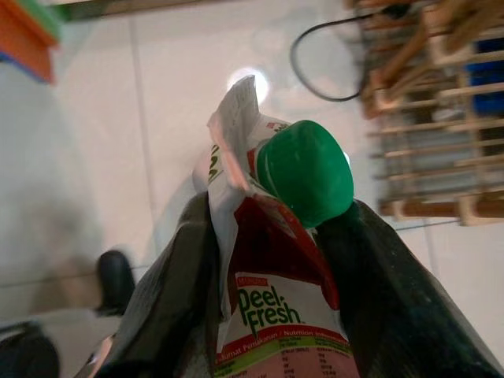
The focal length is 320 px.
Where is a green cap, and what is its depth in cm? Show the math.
Position in the image: (303, 168)
Edges: (274, 137), (346, 209)
Size in the image = sqrt((346 - 274)^2 + (209 - 137)^2) = 102 px
Physical size ≈ 2.5 cm
Depth = focal length * physical size / size in the image = 320 * 2.5 / 102 = 7.8 cm
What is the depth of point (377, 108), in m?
0.610
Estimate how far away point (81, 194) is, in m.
0.689
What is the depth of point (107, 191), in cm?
68.7
